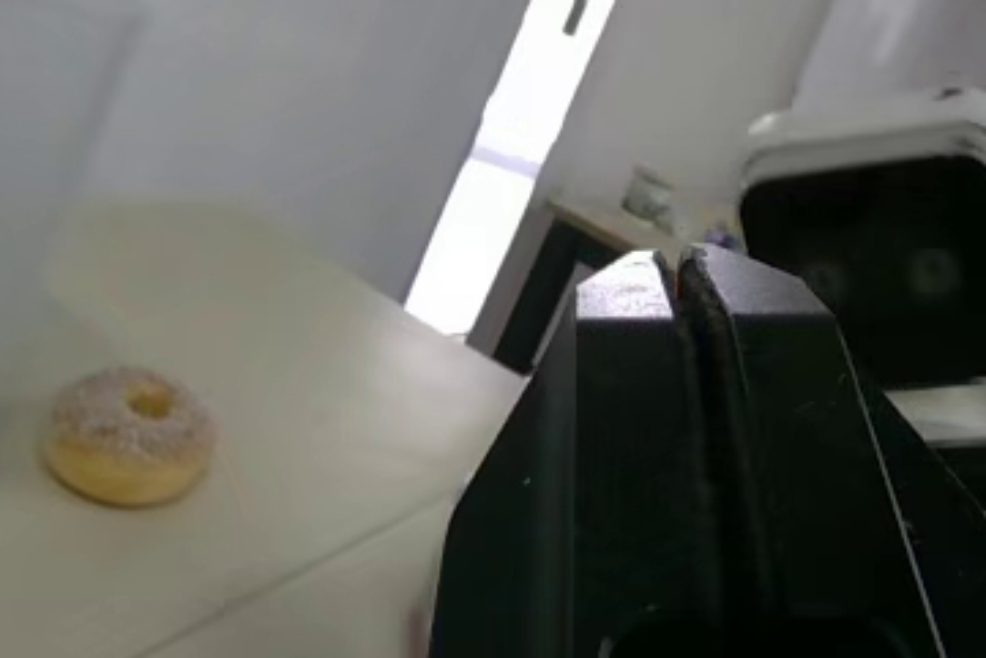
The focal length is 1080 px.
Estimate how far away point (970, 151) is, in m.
0.17
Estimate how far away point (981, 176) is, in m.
0.17
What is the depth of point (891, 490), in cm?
6.4
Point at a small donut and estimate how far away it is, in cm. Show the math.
Pixel: (127, 438)
Opposite edges: (52, 412), (205, 463)
Size in the image = sqrt((205 - 52)^2 + (463 - 412)^2) = 161 px
True size: about 7.1 cm
Distance = focal length * true size / size in the image = 1080 * 7.1 / 161 = 47.6 cm
